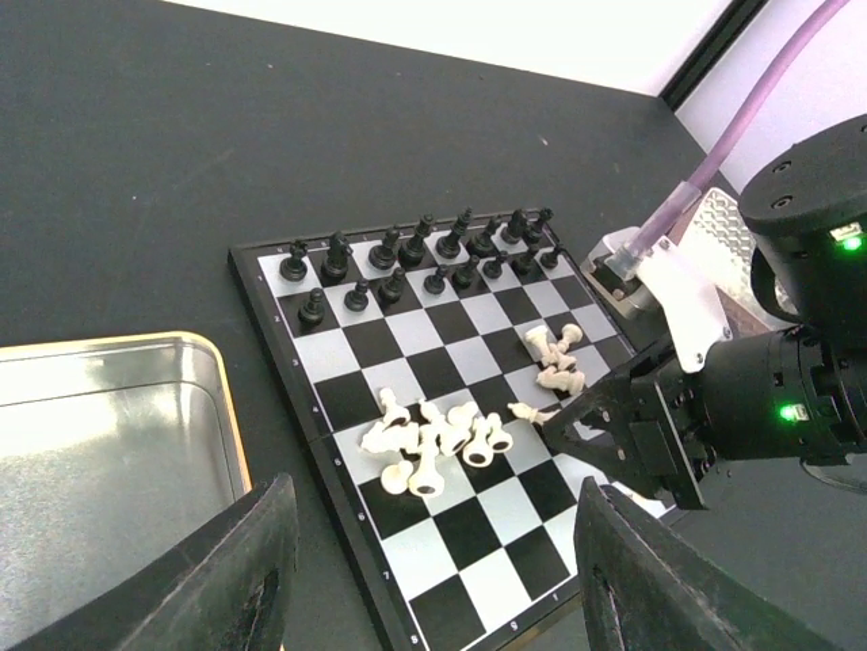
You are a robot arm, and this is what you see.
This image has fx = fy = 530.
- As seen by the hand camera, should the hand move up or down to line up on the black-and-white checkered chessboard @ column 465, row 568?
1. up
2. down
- 2
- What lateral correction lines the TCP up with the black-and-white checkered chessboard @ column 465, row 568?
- 1.3 cm right
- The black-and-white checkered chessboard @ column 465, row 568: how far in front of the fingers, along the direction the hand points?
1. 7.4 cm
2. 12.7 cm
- 2
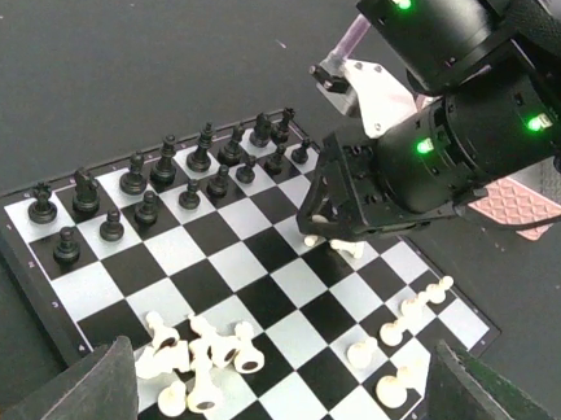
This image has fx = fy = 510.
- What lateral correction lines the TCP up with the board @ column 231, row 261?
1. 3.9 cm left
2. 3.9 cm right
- 1
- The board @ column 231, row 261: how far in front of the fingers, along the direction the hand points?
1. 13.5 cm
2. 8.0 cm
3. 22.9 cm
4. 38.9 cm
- 3
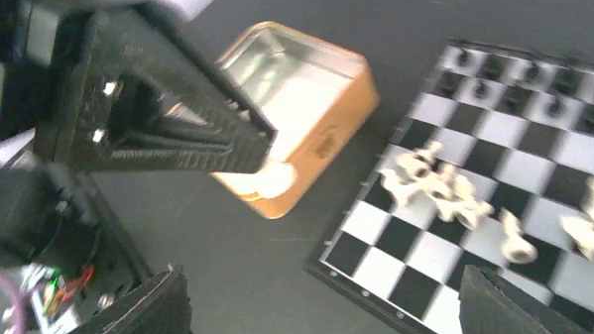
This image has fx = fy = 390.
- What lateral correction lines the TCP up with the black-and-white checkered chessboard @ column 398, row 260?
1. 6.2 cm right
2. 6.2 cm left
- 1
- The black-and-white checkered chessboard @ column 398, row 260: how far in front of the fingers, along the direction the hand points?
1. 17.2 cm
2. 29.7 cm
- 1
